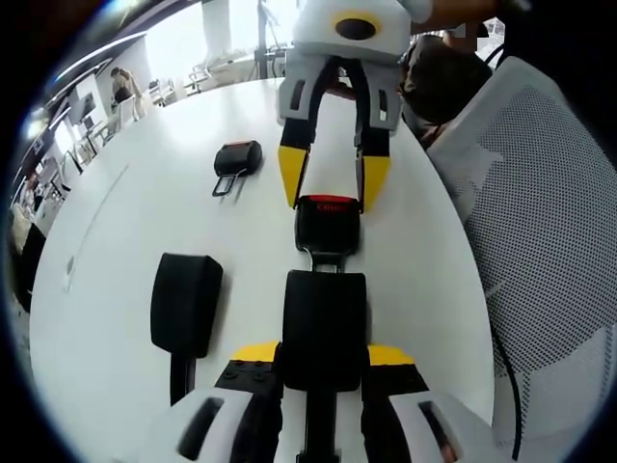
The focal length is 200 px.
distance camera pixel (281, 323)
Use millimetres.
133

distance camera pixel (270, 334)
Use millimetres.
129

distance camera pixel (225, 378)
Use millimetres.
68

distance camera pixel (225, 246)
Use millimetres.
163

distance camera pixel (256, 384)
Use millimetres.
67

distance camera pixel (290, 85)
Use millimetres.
118

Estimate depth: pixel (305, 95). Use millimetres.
122

